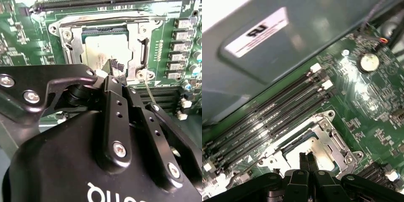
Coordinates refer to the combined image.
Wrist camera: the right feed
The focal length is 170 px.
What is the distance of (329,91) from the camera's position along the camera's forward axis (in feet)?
0.563

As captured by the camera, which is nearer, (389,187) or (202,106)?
(202,106)

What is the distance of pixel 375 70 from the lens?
19.0 centimetres

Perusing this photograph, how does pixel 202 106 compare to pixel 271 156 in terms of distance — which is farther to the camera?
pixel 271 156

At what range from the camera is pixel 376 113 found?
18.9 cm

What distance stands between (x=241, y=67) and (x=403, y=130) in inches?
7.26

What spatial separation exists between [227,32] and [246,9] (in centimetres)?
1.2

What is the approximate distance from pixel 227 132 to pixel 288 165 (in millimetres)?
78

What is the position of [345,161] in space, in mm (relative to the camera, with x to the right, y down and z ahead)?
(46, 66, 182)

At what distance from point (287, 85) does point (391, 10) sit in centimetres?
15.7

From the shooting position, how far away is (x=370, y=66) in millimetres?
184

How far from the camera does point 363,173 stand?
183 mm

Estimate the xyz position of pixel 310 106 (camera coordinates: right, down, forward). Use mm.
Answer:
(8, 6, 186)

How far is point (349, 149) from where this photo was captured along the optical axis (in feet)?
0.598

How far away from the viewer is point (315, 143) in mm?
179

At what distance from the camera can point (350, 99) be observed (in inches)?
7.44

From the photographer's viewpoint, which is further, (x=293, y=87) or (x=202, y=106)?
(x=293, y=87)

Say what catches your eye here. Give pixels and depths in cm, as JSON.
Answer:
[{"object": "socket", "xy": [310, 145], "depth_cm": 17.9}]
